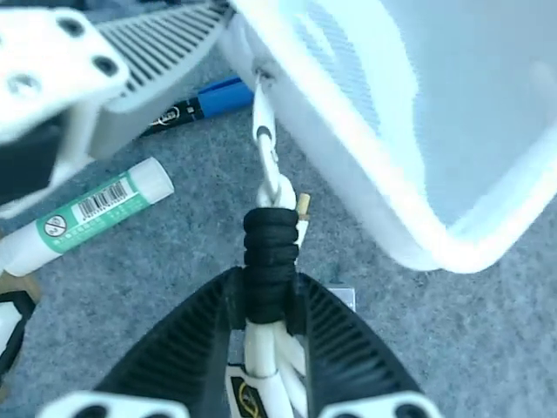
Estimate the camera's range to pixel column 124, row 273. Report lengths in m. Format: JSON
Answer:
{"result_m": 0.194}
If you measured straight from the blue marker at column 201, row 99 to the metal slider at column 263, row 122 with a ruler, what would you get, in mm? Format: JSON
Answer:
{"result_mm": 80}
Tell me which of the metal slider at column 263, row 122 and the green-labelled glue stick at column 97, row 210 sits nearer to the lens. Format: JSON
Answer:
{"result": "metal slider"}
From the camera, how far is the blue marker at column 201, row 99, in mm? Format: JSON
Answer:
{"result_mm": 196}
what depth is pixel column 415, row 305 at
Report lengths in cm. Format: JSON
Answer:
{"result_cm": 20.2}
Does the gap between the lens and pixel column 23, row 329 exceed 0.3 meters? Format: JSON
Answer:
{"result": false}
